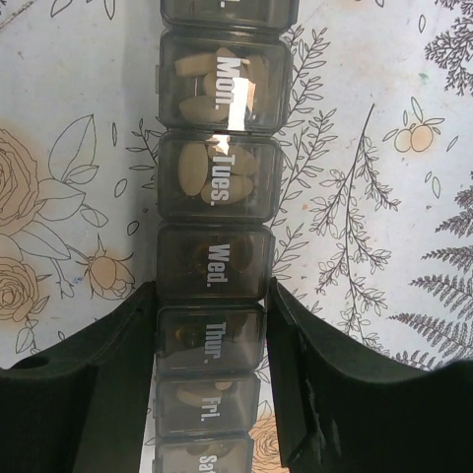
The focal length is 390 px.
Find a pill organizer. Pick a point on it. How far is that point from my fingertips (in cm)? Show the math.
Where the fingertips would meet: pixel (212, 290), depth ≈ 14.9 cm
Pill organizer: pixel (223, 81), depth ≈ 11.3 cm
Forward = object depth - fingertip depth = 11.3 - 14.9 = -3.6 cm
Right of the fingertips ≈ 0.3 cm
Down from the fingertips ≈ -6.6 cm
Distance = sqrt(forward^2 + right^2 + down^2) = sqrt((-3.6)^2 + 0.3^2 + (-6.6)^2) = 7.5 cm
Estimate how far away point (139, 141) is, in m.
0.14
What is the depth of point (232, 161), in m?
0.12
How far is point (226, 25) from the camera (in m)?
0.11
